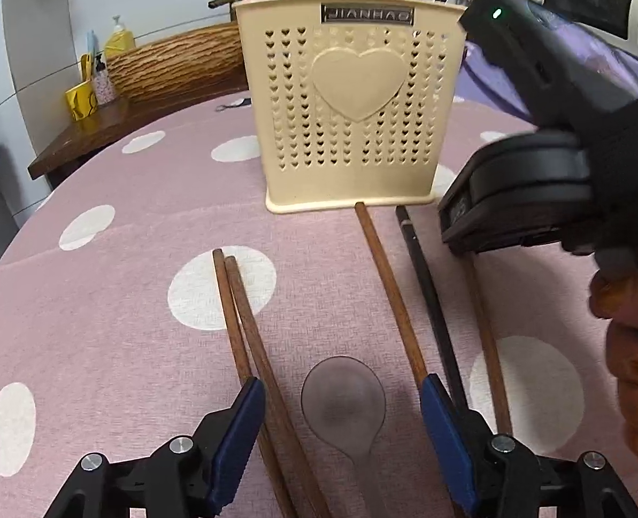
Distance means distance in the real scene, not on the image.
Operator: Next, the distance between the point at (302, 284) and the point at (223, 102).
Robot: About 45.2 cm
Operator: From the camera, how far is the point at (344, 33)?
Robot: About 15.6 cm
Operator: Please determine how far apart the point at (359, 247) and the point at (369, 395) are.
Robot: About 10.1 cm
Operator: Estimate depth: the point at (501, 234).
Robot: About 11.3 cm
